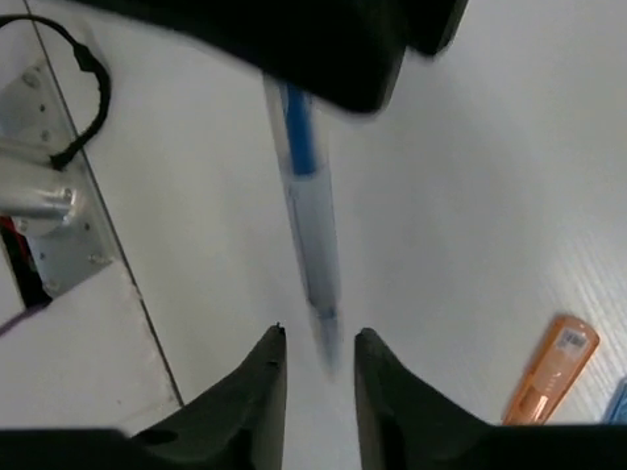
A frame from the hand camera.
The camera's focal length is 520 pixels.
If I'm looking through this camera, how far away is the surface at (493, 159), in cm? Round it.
approximately 33 cm

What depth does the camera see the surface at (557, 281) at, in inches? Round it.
approximately 12 in

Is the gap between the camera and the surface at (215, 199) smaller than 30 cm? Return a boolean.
false

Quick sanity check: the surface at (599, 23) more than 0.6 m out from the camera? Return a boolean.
false

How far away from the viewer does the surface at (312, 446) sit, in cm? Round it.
approximately 38 cm

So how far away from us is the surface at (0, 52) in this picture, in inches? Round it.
approximately 20 in

